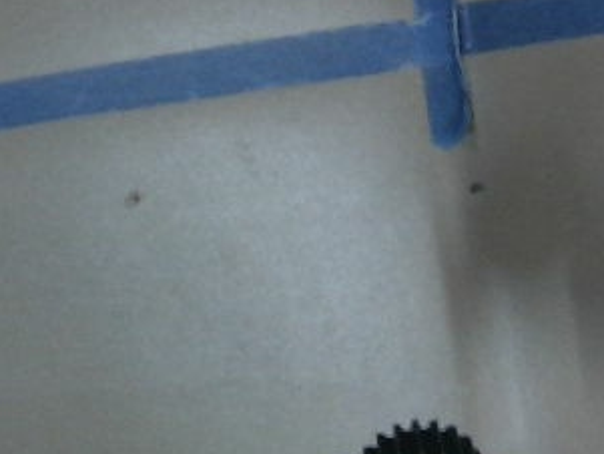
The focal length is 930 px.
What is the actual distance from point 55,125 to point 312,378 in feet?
0.256

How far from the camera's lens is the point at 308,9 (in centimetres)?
18.4

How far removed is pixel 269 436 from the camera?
213 mm

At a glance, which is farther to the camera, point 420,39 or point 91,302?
point 91,302

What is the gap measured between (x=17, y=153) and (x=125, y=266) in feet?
0.111

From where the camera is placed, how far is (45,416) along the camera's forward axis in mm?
225

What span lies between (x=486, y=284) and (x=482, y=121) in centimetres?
3.4

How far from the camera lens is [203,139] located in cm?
19.6

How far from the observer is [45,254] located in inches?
8.35

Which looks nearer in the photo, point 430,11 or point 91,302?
point 430,11

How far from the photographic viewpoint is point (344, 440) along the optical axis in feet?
0.688

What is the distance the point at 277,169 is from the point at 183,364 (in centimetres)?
5.1

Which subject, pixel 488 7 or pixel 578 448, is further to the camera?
pixel 578 448

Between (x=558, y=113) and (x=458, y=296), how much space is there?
0.142 feet

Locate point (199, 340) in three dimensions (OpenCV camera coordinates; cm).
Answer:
(-2.3, 2.5, 21.0)

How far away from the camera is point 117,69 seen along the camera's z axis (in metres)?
0.196

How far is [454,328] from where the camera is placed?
0.645ft

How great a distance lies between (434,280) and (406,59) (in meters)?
0.046

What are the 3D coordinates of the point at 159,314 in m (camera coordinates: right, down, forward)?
(-0.031, 0.019, 0.210)

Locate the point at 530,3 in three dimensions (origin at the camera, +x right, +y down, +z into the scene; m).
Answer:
(0.043, -0.043, 0.174)

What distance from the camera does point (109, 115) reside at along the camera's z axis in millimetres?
199
